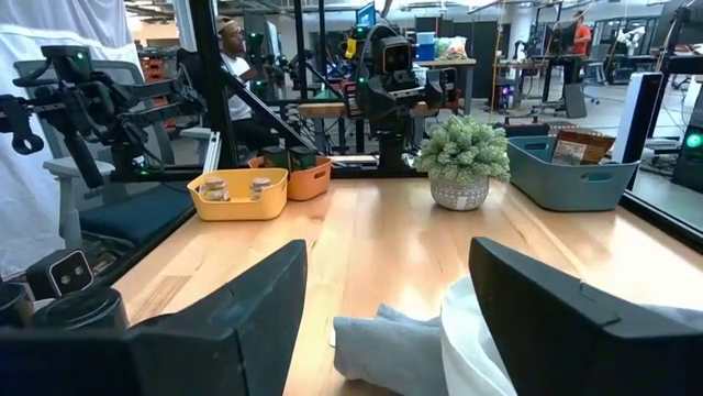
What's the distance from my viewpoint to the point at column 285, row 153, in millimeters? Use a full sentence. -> Looking through the camera, the point at column 285, row 153 is about 636 mm away.
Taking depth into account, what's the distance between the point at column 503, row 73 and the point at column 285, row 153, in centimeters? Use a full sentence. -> The straight-line distance between the point at column 503, row 73 and the point at column 285, row 153 is 395.0 cm.
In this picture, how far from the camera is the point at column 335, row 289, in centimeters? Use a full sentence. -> The distance from the camera to the point at column 335, row 289 is 38.1 cm.
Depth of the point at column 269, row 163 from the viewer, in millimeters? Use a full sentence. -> In this image, the depth of the point at column 269, row 163 is roughly 656 mm.
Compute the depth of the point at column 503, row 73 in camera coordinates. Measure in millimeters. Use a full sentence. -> The z-distance from the camera to the point at column 503, row 73 is 3898 mm.
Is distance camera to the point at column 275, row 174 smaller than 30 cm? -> No
